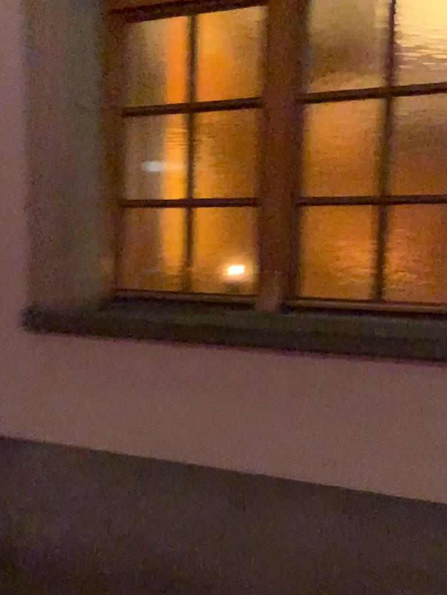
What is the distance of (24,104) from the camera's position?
3.14 metres

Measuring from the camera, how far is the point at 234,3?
3.16m

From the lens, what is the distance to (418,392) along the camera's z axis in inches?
103

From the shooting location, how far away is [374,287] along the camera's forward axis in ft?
9.35

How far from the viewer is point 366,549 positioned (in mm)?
2689

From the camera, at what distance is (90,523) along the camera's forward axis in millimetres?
3145

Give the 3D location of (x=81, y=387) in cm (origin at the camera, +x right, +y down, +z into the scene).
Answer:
(-50, 32, 322)

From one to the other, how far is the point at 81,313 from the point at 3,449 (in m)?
0.62

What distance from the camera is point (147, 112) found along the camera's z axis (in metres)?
3.31

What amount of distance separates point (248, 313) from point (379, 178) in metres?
0.58

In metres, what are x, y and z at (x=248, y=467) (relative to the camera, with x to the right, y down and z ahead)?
(0.08, 0.52, 2.85)

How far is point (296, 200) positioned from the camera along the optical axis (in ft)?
9.59

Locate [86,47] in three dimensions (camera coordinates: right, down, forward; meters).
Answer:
(-0.48, -0.87, 3.29)

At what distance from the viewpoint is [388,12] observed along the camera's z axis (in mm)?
2893
